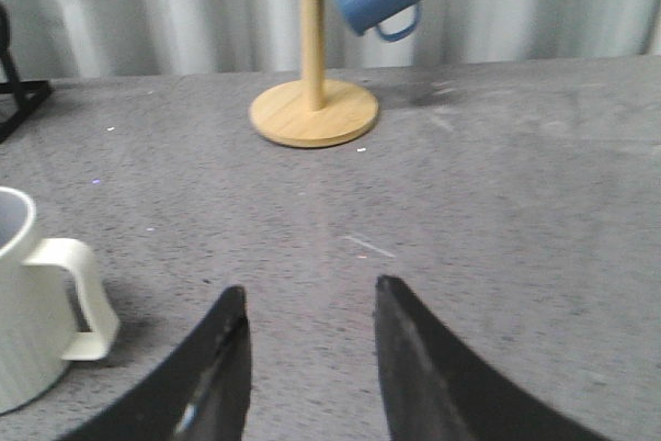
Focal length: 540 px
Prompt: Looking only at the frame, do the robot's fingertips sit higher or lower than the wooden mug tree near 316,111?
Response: lower

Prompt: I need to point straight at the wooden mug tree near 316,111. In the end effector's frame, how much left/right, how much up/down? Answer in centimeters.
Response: right by 0.7 centimeters and down by 5.3 centimeters

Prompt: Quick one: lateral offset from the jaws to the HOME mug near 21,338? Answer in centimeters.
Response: left by 13.9 centimeters

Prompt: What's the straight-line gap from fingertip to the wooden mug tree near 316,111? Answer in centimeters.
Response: 41.4 centimeters

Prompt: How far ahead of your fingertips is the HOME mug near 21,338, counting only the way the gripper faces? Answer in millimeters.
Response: 118 millimeters

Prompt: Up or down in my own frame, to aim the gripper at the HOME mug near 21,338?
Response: down

